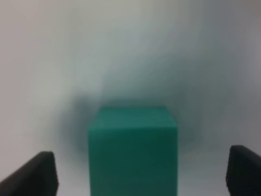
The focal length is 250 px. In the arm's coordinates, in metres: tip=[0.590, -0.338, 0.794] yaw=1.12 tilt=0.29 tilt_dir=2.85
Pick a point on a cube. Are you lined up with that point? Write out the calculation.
Cube: pixel (133, 151)
Spot straight below the gripper: (136, 160)
Error right in the image ≈ -0.002 m
Error up in the image ≈ 0.008 m
Image right, in the arm's axes = (cos(yaw), sin(yaw)) = (cos(1.12), sin(1.12)) = (0.436, 0.900)
Image up, in the arm's axes = (-sin(yaw), cos(yaw)) = (-0.900, 0.436)
Move = error right * image right + error up * image up = -0.002 * (0.436, 0.900) + 0.008 * (-0.900, 0.436) = (-0.008, 0.002) m
Target = tip + move = (0.590, -0.338) + (-0.008, 0.002) = (0.582, -0.336) m
Distance to move = sqrt((-0.008)^2 + 0.002^2) = 0.008 m
Lined up (within 0.02 m)? 0.008 < 0.02, so yes
